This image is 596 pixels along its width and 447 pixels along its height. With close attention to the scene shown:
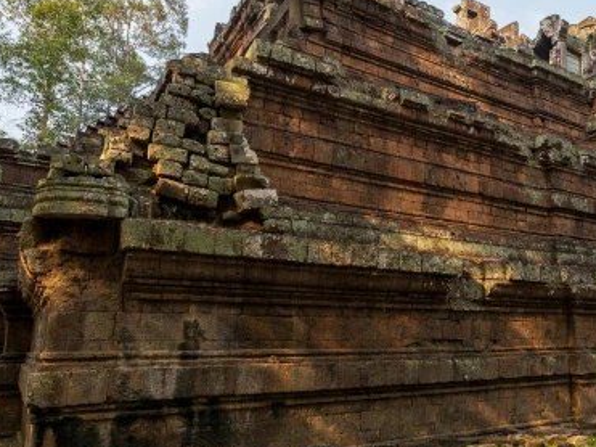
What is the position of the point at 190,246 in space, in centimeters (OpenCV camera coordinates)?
(-89, 21, 520)

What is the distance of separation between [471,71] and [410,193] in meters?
4.53

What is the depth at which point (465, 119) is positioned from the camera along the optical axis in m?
8.15

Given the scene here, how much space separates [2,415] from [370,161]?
581cm

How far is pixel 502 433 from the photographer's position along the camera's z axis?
20.4 ft

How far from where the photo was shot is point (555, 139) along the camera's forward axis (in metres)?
8.86

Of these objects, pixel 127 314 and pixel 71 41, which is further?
pixel 71 41

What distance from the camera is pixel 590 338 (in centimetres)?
723

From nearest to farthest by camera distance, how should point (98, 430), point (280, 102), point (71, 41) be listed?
point (98, 430) → point (280, 102) → point (71, 41)

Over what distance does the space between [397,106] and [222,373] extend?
444 cm

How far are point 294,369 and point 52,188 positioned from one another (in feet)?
8.60

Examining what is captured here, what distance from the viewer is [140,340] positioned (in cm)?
523

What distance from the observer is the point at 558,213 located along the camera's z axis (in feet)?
28.8

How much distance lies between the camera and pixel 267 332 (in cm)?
558

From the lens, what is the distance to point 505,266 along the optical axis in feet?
21.3

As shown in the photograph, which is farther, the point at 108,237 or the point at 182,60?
the point at 182,60

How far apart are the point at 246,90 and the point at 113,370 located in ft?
10.7

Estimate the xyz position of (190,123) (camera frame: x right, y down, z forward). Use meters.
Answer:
(-1.05, -1.05, 6.18)

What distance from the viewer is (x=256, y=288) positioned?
18.2 ft

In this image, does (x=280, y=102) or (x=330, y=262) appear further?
(x=280, y=102)

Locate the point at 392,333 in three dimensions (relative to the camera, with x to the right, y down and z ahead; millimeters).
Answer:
(1091, 1239, 6093)

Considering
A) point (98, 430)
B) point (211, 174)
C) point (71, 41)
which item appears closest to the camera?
point (98, 430)

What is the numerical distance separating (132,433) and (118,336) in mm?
823
